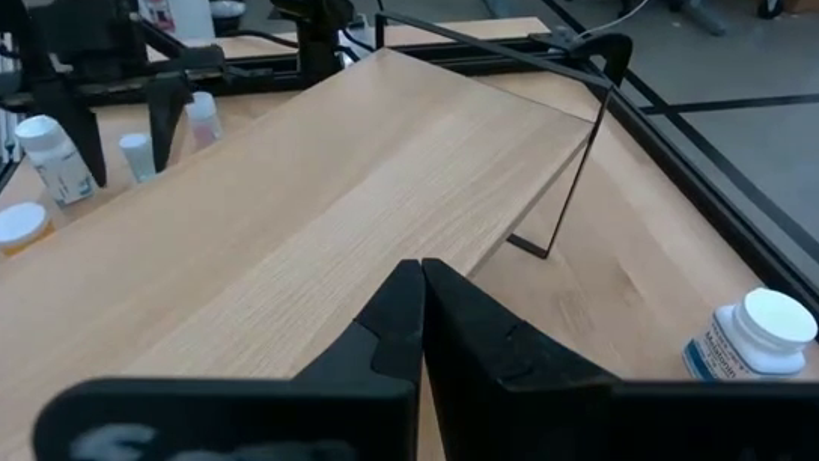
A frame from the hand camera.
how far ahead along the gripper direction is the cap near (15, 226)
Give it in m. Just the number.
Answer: 0.258
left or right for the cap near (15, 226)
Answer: left
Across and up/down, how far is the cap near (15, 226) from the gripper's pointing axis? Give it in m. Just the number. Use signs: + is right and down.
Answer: (-0.298, 0.106)
